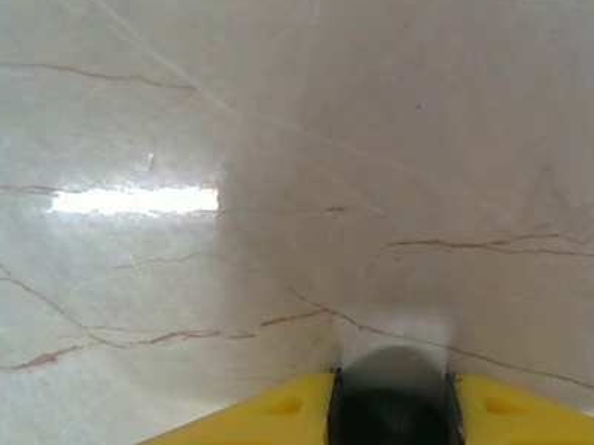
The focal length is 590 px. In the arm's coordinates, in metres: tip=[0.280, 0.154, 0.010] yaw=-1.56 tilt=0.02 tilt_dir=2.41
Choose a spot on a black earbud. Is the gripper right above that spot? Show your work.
Black earbud: pixel (389, 439)
Going straight down, the gripper lands at: (393, 405)
Gap right in the picture ~ -0.001 m
Gap up in the picture ~ -0.001 m
Picture right, in the arm's axes = (cos(yaw), sin(yaw)) = (cos(-1.56), sin(-1.56)) = (0.011, -1.000)
Picture up, in the arm's axes = (-sin(yaw), cos(yaw)) = (1.000, 0.011)
Move = gap right * picture right + gap up * picture up = -0.001 * (0.011, -1.000) + (-0.001) * (1.000, 0.011) = (-0.001, 0.001) m
Target = tip + move = (0.280, 0.154) + (-0.001, 0.001) = (0.279, 0.155) m
Distance to move = sqrt((-0.001)**2 + 0.001**2) = 0.001 m
Lined up (within 0.02 m)? 0.001 < 0.02, so yes
